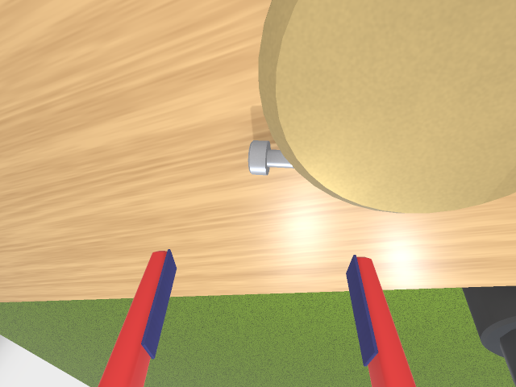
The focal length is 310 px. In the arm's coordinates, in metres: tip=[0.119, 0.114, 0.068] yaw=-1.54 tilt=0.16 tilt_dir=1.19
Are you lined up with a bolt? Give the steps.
Bolt: pixel (264, 158)
Where the gripper would land: (282, 161)
Gap right in the image ≈ -0.011 m
Gap up in the image ≈ 0.003 m
Image right, in the arm's axes = (cos(yaw), sin(yaw)) = (cos(-1.54), sin(-1.54)) = (0.031, -1.000)
Image up, in the arm's axes = (-sin(yaw), cos(yaw)) = (1.000, 0.031)
Move = gap right × image right + gap up × image up = -0.011 × (0.031, -1.000) + 0.003 × (1.000, 0.031) = (0.003, 0.011) m
Goal = tip + move = (0.119, 0.114) + (0.003, 0.011) = (0.122, 0.125) m
Length of the move = √(0.003² + 0.011²) = 0.011 m
Lined up (within 0.02 m)? 0.011 < 0.02, so yes
